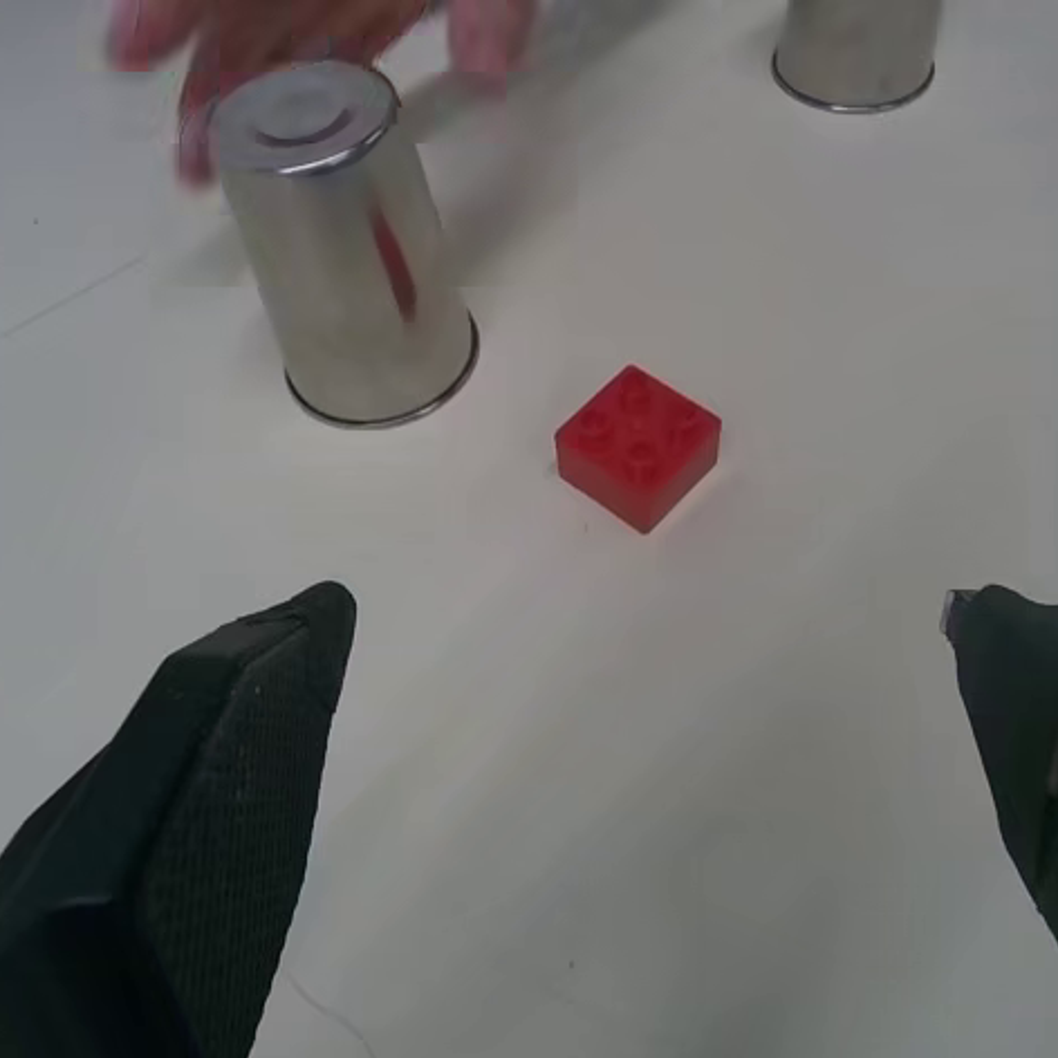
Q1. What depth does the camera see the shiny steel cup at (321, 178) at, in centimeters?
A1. 20.8

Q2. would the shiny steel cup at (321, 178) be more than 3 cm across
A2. Yes

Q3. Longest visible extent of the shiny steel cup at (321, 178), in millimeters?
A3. 95

